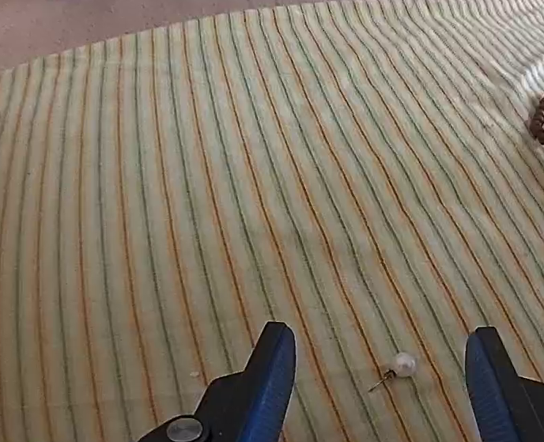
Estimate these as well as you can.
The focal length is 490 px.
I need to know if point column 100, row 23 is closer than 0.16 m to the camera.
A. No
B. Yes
A.
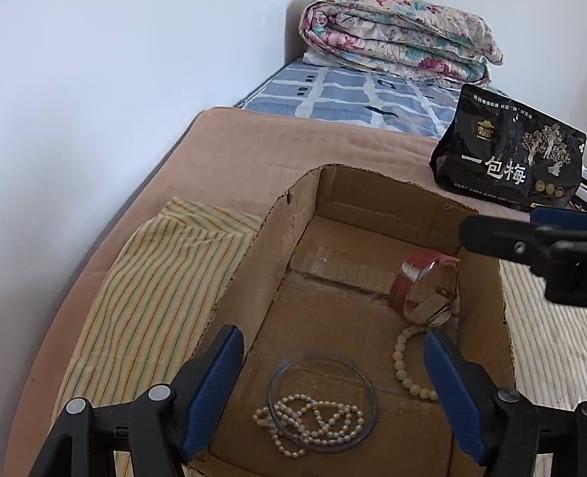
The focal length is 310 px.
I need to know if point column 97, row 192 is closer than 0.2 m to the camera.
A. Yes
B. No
B.
